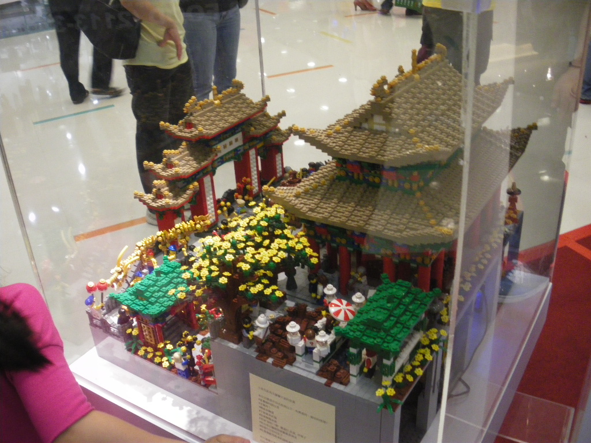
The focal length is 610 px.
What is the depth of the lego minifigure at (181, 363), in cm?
86.8
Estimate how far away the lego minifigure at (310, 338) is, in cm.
73.2
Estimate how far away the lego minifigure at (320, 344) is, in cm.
71.5
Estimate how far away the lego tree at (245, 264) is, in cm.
77.4
